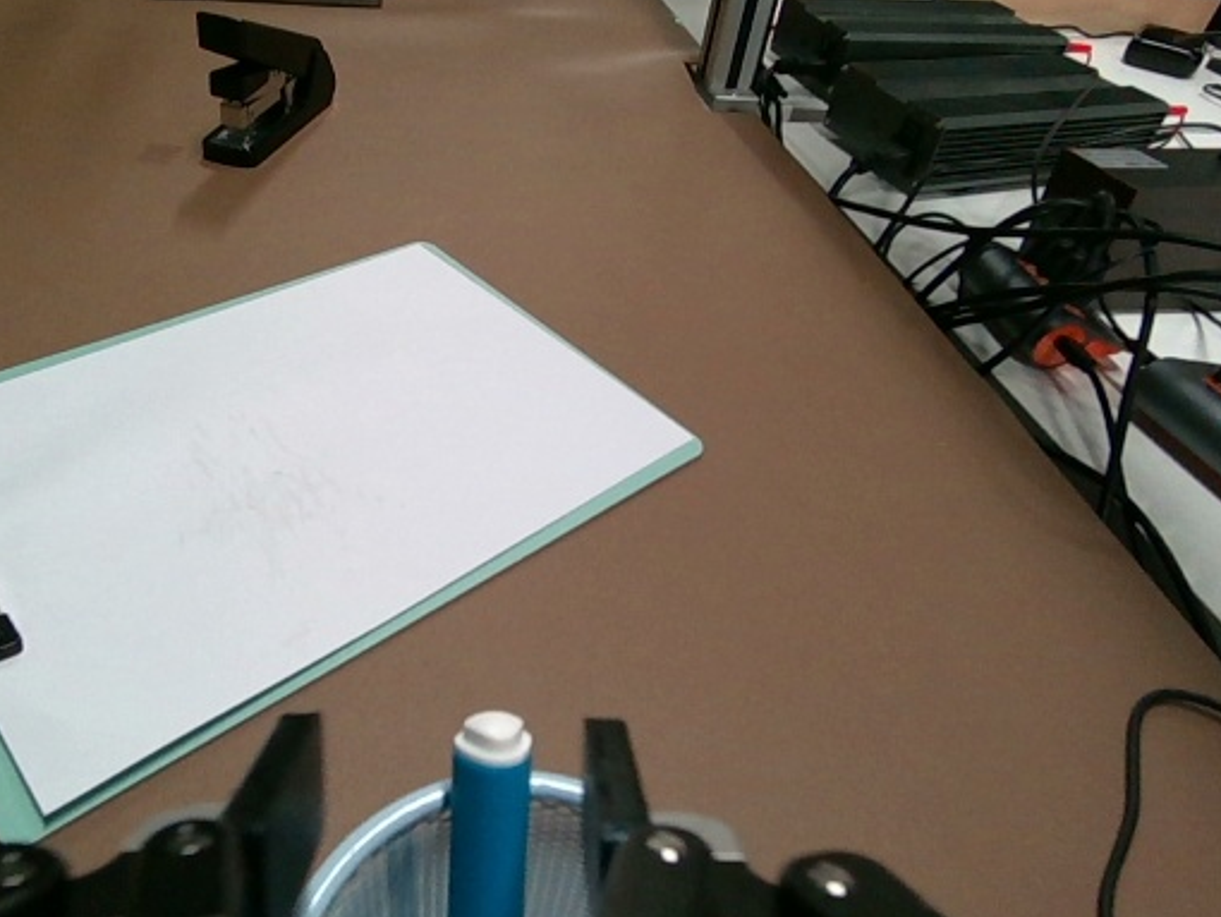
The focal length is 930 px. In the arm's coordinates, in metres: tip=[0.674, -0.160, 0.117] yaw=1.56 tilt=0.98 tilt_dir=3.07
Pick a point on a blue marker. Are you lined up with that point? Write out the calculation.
Blue marker: at (494, 745)
Spot straight below the gripper: (453, 807)
Offset right in the picture ≈ 0.007 m
Offset up in the picture ≈ 0.008 m
Picture right, in the arm's axes = (cos(yaw), sin(yaw)) = (cos(1.56), sin(1.56)) = (0.011, 1.000)
Picture up, in the arm's axes = (-sin(yaw), cos(yaw)) = (-1.000, 0.011)
Move = offset right * picture right + offset up * picture up = 0.007 * (0.011, 1.000) + 0.008 * (-1.000, 0.011) = (-0.008, 0.007) m
New position = tip + move = (0.674, -0.160) + (-0.008, 0.007) = (0.666, -0.153) m
Distance to move = sqrt((-0.008)^2 + 0.007^2) = 0.011 m
Lined up (within 0.02 m)? 0.011 < 0.02, so yes
